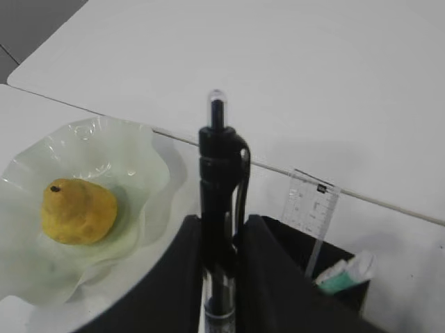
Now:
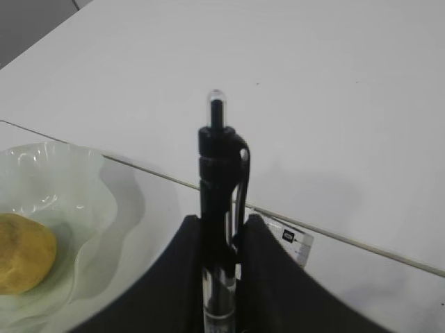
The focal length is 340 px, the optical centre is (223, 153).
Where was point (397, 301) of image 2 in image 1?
[400, 244]
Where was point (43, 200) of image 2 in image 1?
[97, 168]
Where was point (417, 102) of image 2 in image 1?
[426, 77]
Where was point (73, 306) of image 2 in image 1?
[136, 251]
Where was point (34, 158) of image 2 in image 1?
[90, 131]
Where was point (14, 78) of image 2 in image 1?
[50, 55]
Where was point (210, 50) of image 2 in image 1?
[234, 27]
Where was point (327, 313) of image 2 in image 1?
on the gripper
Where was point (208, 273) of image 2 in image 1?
moved
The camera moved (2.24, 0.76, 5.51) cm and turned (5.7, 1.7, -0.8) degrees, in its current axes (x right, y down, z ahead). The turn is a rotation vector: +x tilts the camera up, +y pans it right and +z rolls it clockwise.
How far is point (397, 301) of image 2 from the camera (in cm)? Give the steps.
Match in image 1: (400, 244)
Lens distortion: small
With the camera's turn undone = (400, 244) rotated by (-5.7, -1.7, 0.8) degrees = (391, 282)
Disparity in y = 282 - 301 = -19 px
Pixels from centre = 282 - 153 = 129 px
Depth = (focal length * move down - pixels from centre * move ahead) / disparity = (340 * 0.76 - 129 * 5.51) / (-19) = (258.4 - 710.79) / (-19) = -452.39 / (-19) = 23.8 cm
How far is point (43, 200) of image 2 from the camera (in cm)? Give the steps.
Match in image 1: (97, 168)
Lens distortion: small
With the camera's turn undone = (97, 168) rotated by (-5.7, -1.7, 0.8) degrees = (84, 201)
Disparity in x = 84 - 43 = 41 px
Pixels from centre = 84 - 223 = -139 px
Depth = (focal length * move right - pixels from centre * move ahead) / disparity = (340 * 2.24 - (-139) * 5.51) / 41 = (761.6 - (-765.89)) / 41 = 1527.49 / 41 = 37.3 cm
